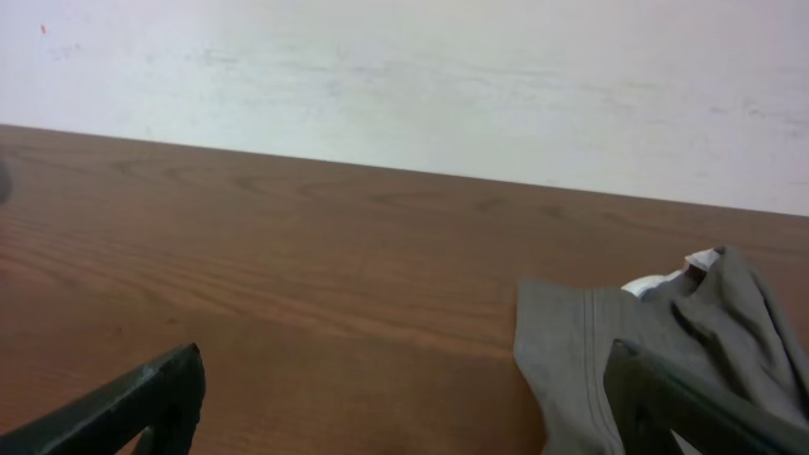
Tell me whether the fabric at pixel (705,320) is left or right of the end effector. I'd say right.
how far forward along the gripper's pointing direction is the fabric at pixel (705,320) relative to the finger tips Looks like 189 mm.
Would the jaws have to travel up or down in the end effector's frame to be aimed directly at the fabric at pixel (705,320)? The gripper should go down.
